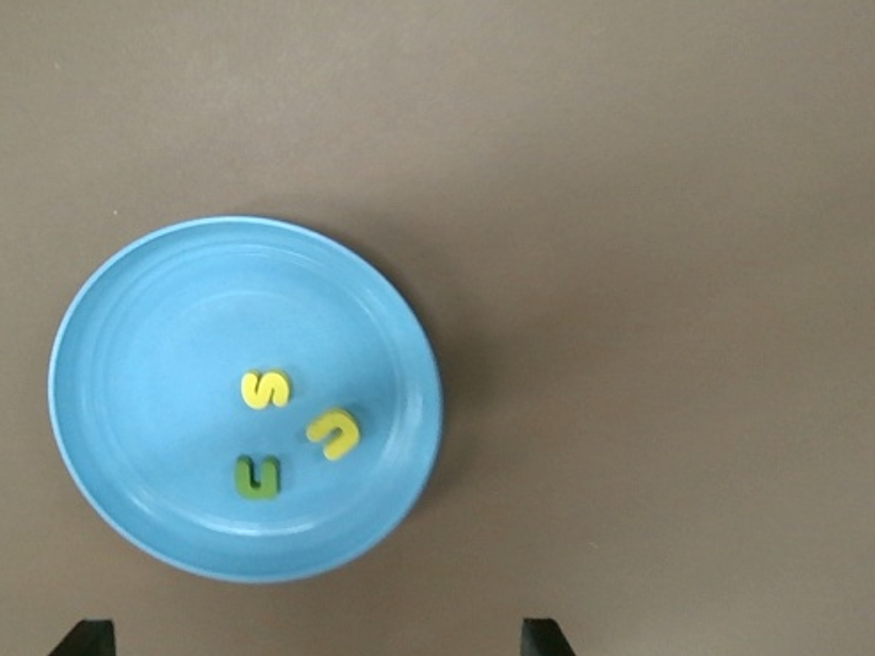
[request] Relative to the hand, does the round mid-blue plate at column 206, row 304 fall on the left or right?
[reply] left
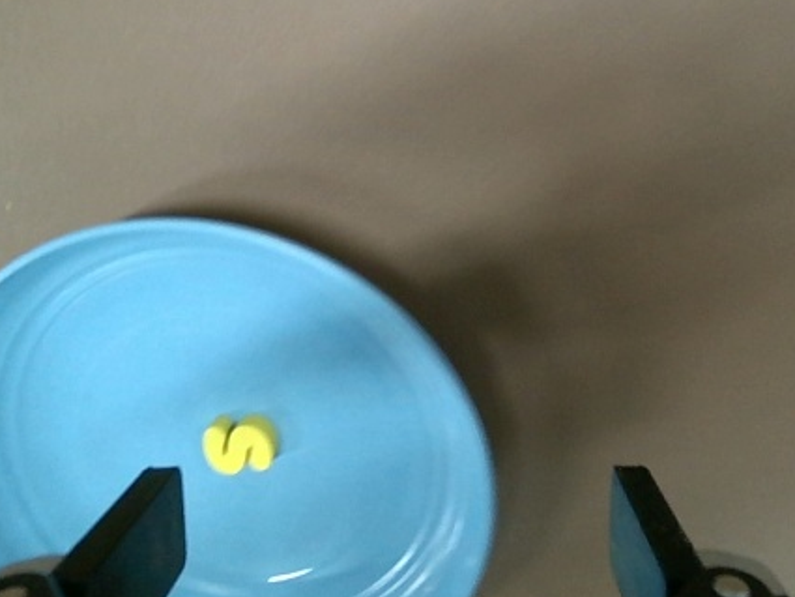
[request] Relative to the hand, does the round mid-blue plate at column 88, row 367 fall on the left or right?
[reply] left
